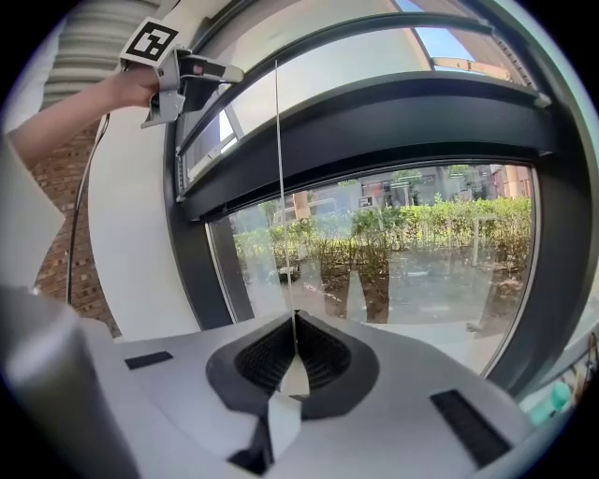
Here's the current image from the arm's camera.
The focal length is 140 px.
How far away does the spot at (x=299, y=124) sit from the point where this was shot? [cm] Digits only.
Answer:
16
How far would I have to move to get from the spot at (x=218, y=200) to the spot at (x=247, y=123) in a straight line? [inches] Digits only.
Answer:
20
